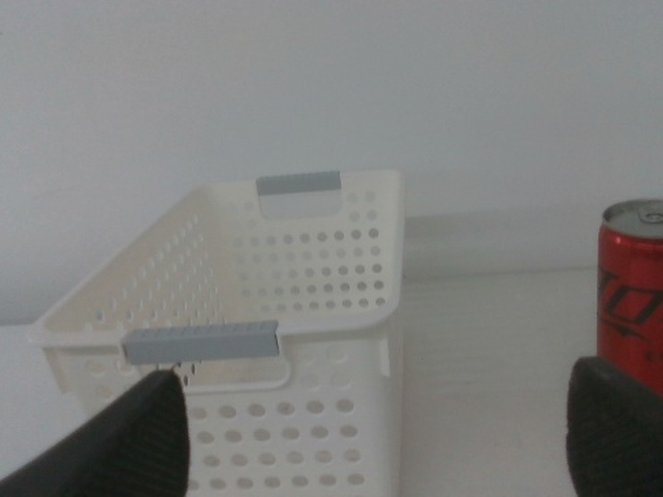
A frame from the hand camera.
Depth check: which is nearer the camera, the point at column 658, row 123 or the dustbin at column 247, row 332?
The dustbin at column 247, row 332.
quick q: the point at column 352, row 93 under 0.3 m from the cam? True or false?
False.
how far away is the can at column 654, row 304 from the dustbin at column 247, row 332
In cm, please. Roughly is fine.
20 cm.
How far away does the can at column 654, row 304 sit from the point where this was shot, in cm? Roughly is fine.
31 cm.
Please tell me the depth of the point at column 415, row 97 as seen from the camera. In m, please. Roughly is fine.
0.58 m.
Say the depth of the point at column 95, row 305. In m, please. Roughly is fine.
0.37 m.
